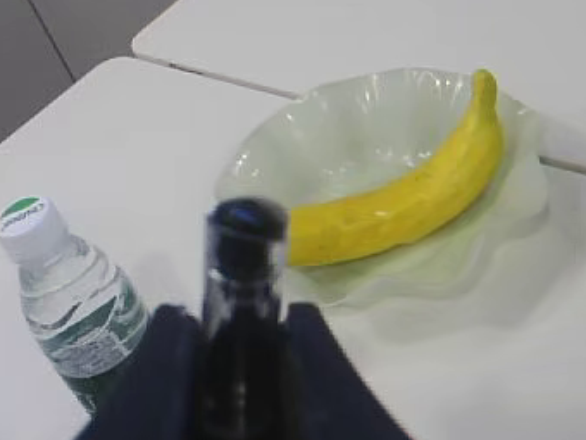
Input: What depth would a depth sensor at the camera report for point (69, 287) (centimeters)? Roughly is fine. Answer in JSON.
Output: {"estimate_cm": 44}
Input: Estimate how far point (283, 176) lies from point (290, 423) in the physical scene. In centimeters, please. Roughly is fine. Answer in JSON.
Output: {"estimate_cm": 53}
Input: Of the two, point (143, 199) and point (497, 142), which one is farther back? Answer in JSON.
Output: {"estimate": "point (143, 199)"}
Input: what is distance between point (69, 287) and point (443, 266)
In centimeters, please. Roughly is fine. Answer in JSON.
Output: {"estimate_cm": 24}
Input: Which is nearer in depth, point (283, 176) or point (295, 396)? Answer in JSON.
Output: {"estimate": "point (295, 396)"}
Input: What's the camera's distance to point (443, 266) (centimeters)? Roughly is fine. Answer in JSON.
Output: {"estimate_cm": 55}
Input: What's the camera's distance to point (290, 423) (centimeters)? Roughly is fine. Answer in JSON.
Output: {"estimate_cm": 9}
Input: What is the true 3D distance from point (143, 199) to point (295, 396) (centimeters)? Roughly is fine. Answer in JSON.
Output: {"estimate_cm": 62}
